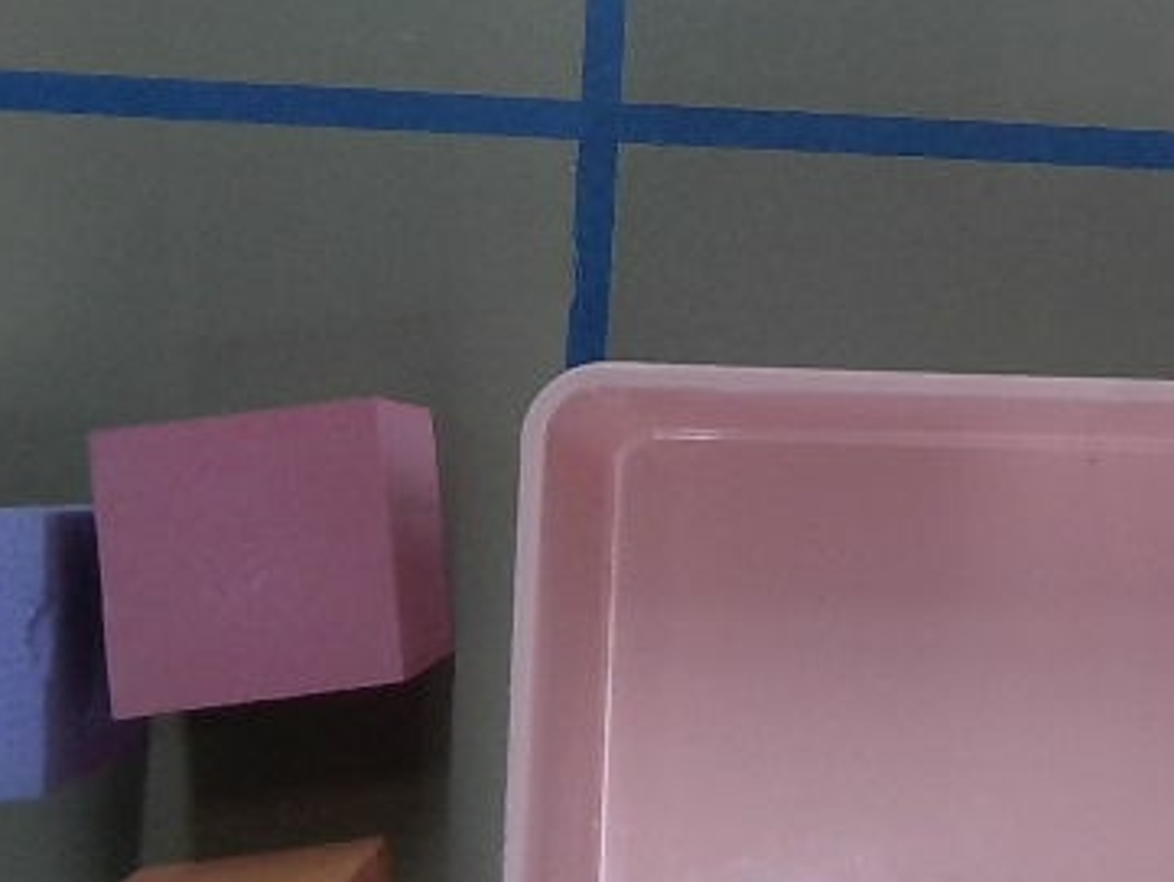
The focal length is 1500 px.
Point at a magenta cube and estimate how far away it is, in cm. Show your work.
Pixel: (268, 538)
Endpoints: (255, 414), (288, 696)
Apparent size = √((288 − 255)² + (696 − 414)²) = 284 px
Real size ≈ 5.8 cm
Depth = focal length × real size / apparent size = 1500 × 5.8 / 284 = 30.6 cm
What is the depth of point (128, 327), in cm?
36.9
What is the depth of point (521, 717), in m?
0.270
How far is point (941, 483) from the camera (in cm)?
37.5
